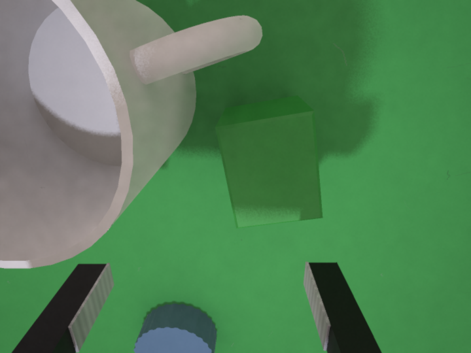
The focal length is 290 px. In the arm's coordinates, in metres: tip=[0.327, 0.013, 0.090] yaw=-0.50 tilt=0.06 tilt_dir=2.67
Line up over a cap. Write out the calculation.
Cap: at (176, 331)
Where the gripper would land: (226, 186)
Error right in the picture ≈ -0.034 m
Error up in the picture ≈ -0.099 m
Picture right, in the arm's axes = (cos(yaw), sin(yaw)) = (cos(-0.50), sin(-0.50)) = (0.878, -0.479)
Picture up, in the arm's axes = (-sin(yaw), cos(yaw)) = (0.479, 0.878)
Move = error right × picture right + error up × picture up = -0.034 × (0.878, -0.479) + (-0.099) × (0.479, 0.878) = (-0.077, -0.071) m
New position = tip + move = (0.327, 0.013) + (-0.077, -0.071) = (0.250, -0.058) m
Distance to move = √((-0.077)² + (-0.071)²) = 0.105 m
Lined up before the move (within 0.02 m)? 0.105 ≥ 0.02, so no
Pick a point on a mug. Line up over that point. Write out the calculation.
Mug: at (80, 116)
Where the gripper would land: (226, 186)
Error right in the picture ≈ -0.080 m
Error up in the picture ≈ 0.042 m
Picture right, in the arm's axes = (cos(yaw), sin(yaw)) = (cos(-0.50), sin(-0.50)) = (0.878, -0.479)
Picture up, in the arm's axes = (-sin(yaw), cos(yaw)) = (0.479, 0.878)
Move = error right × picture right + error up × picture up = -0.080 × (0.878, -0.479) + 0.042 × (0.479, 0.878) = (-0.050, 0.075) m
New position = tip + move = (0.327, 0.013) + (-0.050, 0.075) = (0.277, 0.088) m
Distance to move = √((-0.050)² + 0.075²) = 0.090 m
Lined up before the move (within 0.02 m)? 0.090 ≥ 0.02, so no
